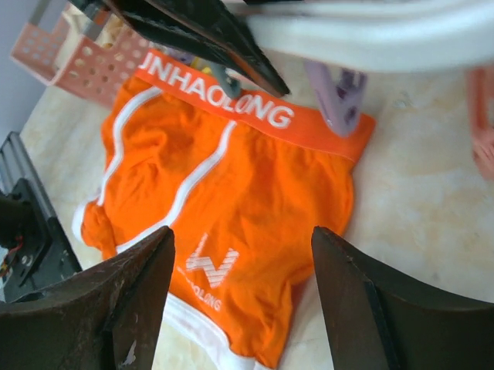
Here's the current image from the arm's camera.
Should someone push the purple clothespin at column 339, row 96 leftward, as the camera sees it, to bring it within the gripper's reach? Yes.
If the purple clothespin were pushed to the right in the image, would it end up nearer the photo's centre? No.
